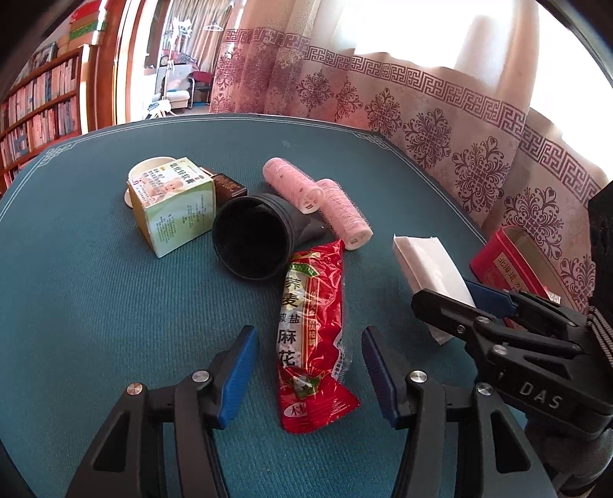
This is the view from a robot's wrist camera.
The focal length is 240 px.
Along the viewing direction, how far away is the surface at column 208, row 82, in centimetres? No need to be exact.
The surface at column 208, row 82 sits about 292 cm away.
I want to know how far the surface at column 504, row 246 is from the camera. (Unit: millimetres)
185 mm.
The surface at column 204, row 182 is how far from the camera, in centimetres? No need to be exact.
I'd estimate 13 cm.
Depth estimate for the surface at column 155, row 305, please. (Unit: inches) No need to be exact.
It's roughly 5 in from the lens.
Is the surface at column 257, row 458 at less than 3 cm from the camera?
Nope.
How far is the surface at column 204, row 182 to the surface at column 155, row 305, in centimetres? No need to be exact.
Close to 8 cm.
